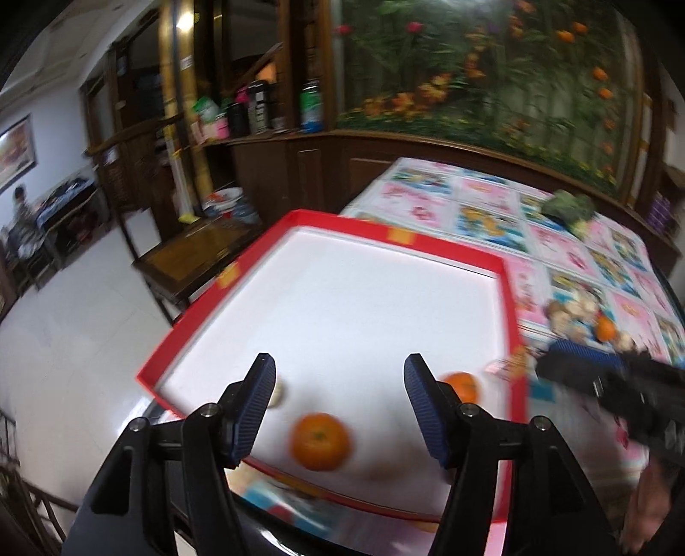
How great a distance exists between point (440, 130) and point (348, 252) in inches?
48.26

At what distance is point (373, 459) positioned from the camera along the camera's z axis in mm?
135

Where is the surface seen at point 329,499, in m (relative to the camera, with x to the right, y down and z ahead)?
(-0.005, 0.103, 0.099)

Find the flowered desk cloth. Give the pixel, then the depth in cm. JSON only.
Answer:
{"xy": [484, 205], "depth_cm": 43.5}

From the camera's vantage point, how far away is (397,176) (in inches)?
20.05

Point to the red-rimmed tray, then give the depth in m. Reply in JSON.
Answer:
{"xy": [507, 317], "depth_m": 0.209}

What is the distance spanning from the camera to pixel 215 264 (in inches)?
29.69

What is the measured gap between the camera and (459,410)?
0.072 metres

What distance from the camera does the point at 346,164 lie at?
1.354 meters

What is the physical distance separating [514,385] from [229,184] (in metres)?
2.202

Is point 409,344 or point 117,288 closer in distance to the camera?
point 409,344

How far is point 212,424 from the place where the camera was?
66mm

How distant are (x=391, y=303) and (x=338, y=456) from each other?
14.6cm

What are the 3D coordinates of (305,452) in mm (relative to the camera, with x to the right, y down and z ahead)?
(-18, 84, 117)

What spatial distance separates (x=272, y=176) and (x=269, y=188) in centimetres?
8.9

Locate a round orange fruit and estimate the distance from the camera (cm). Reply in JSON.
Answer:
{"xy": [320, 442], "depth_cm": 11.9}

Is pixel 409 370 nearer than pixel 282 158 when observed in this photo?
Yes

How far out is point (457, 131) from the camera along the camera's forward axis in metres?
1.075

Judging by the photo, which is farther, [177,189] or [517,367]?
[177,189]

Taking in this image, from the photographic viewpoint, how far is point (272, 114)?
1.427m
